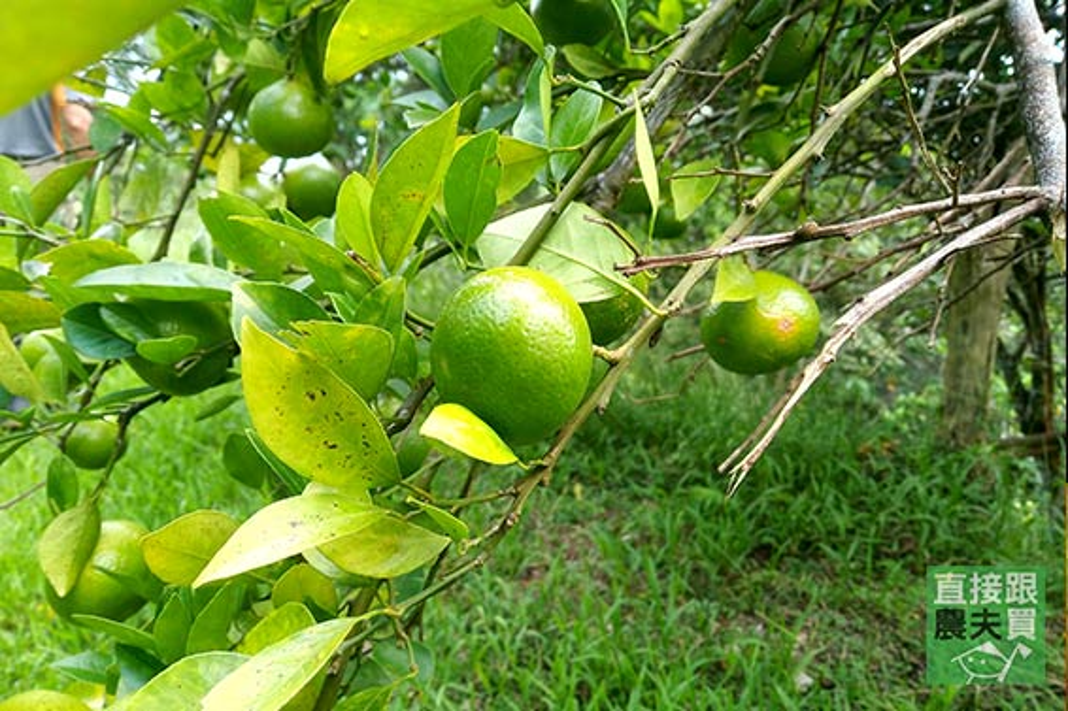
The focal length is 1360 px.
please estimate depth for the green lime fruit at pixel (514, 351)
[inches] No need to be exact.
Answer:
From the viewpoint of this photo, the green lime fruit at pixel (514, 351) is 18 inches away.
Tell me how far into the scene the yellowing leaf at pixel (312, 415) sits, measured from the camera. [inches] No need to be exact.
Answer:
From where the picture was taken, the yellowing leaf at pixel (312, 415) is about 17 inches away.
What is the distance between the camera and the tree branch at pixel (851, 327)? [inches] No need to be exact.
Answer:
Seen from the camera, the tree branch at pixel (851, 327) lies at a depth of 20 inches.
